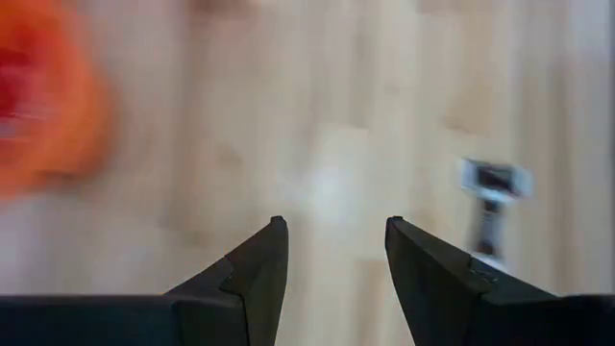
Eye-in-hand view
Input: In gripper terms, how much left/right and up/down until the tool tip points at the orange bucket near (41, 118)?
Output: left by 7.9 in / up by 0.8 in
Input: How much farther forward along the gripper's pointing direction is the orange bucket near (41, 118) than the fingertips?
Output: 4.8 in
